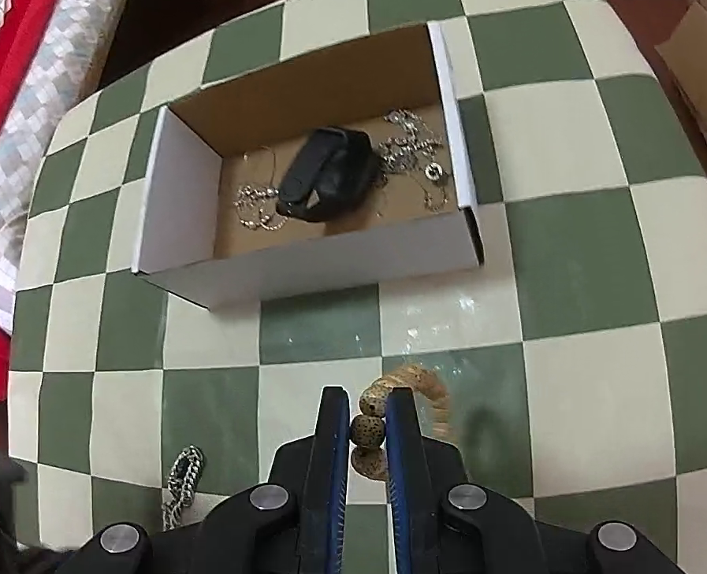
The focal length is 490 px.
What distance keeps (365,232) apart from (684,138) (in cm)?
20.5

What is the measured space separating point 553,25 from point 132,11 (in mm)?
1556

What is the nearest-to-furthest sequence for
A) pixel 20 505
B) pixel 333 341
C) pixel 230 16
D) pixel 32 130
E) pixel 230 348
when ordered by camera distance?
pixel 333 341 → pixel 230 348 → pixel 20 505 → pixel 32 130 → pixel 230 16

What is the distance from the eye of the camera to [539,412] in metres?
0.222

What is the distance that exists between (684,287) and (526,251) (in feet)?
0.297

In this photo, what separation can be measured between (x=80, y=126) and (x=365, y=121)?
1.094 feet

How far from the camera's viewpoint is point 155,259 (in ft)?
0.848

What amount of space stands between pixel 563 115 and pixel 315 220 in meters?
0.163

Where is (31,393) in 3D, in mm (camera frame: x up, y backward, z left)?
(-93, -348, 280)

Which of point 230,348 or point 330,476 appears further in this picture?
point 230,348

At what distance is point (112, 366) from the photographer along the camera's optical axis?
0.322m

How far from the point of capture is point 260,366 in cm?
28.1

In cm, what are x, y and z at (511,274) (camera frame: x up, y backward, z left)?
(0.6, -24.7, -8.4)

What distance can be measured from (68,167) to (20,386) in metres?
0.221

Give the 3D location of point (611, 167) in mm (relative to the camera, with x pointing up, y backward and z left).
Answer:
(68, -244, -147)

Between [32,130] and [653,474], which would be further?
[32,130]

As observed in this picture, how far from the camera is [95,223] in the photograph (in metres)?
0.375

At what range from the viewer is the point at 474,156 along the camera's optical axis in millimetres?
275

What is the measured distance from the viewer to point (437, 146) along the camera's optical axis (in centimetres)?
28.3

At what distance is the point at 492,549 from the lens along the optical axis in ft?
0.211

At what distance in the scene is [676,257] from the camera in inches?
8.56

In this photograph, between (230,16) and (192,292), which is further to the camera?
(230,16)

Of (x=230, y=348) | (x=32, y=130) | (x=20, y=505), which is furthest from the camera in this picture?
(x=32, y=130)
